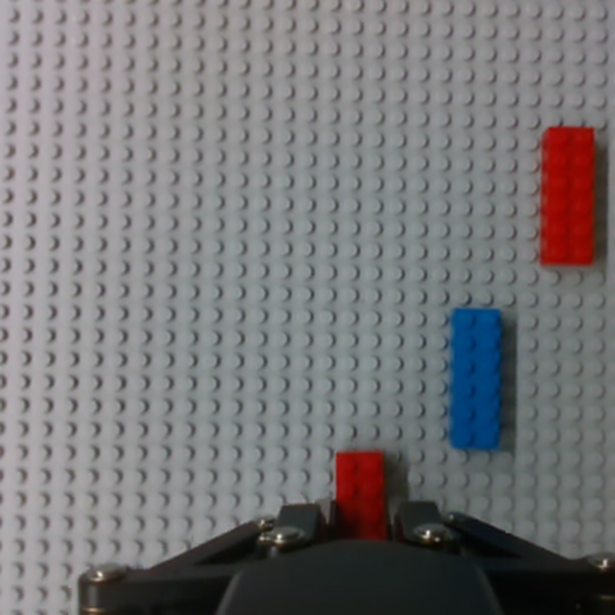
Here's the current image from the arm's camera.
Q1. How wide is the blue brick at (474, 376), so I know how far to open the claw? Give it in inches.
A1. 0.7 inches

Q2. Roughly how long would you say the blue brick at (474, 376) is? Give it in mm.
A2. 47 millimetres

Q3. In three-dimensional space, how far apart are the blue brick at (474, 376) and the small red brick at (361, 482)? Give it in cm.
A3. 5.2 centimetres

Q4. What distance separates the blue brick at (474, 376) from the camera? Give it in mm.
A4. 260 millimetres

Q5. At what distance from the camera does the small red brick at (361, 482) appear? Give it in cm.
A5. 25.6 centimetres

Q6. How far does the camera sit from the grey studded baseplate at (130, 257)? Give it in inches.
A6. 10.5 inches

